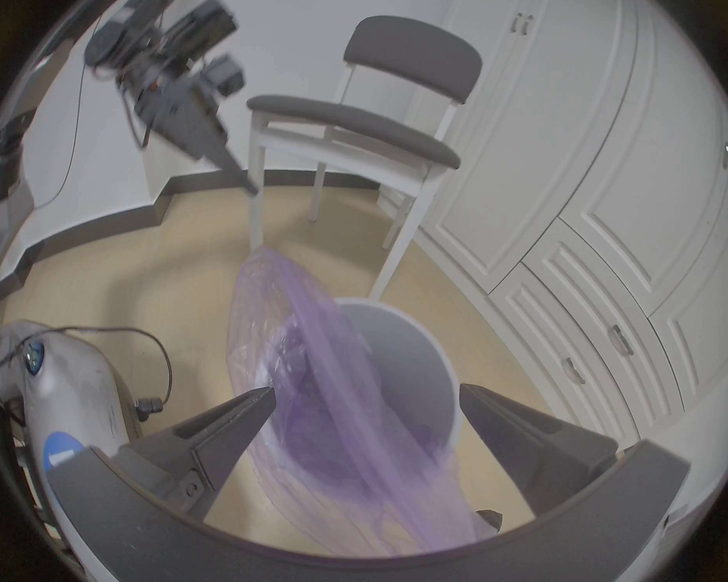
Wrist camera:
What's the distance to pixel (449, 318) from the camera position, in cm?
66.2cm
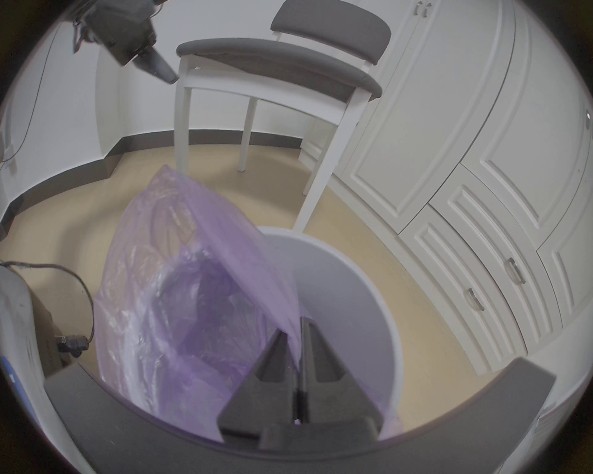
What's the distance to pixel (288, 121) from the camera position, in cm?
97.8cm
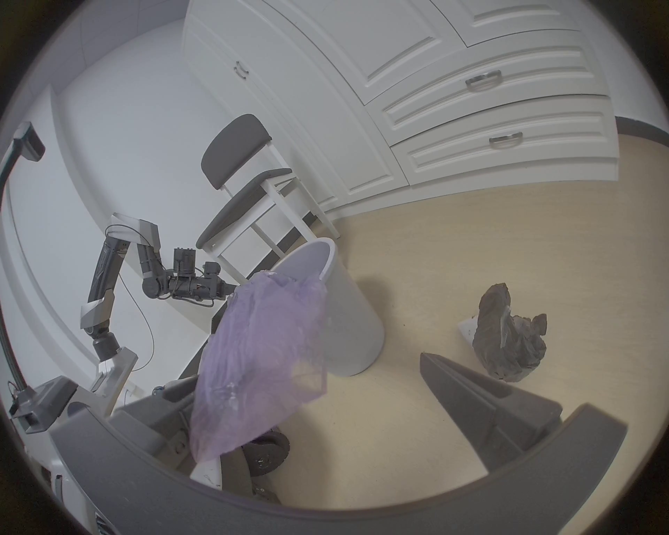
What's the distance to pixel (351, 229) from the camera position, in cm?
95.5cm
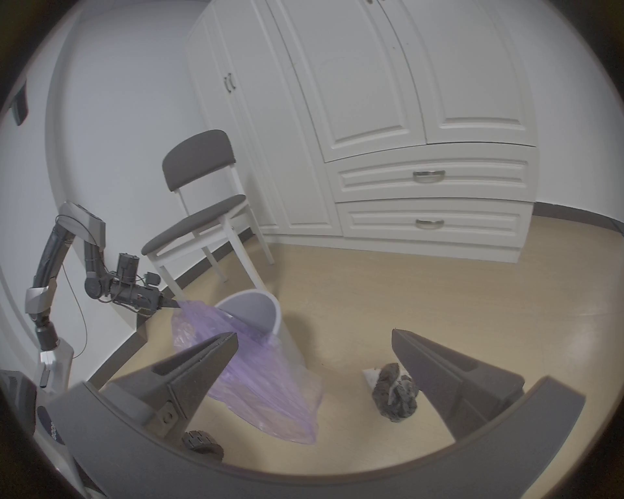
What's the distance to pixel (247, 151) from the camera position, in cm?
85.1cm
